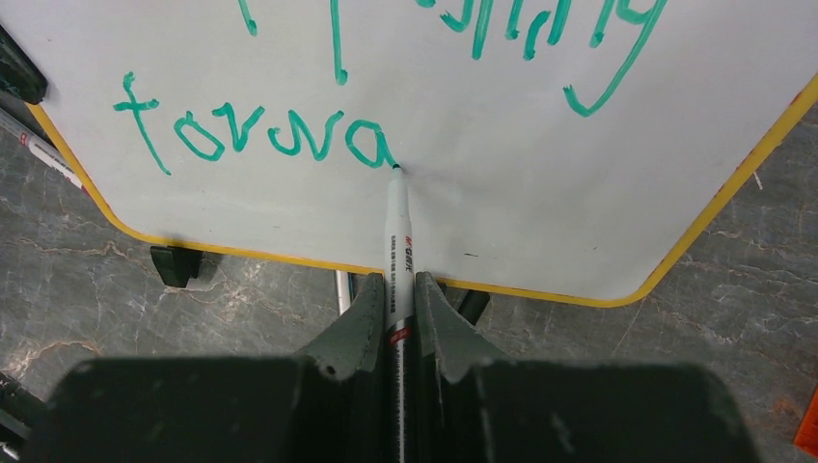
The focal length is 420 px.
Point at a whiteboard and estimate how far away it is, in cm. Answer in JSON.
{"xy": [569, 116], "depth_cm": 15.2}
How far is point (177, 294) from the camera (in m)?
0.27
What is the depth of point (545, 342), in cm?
25.7
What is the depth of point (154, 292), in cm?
26.6
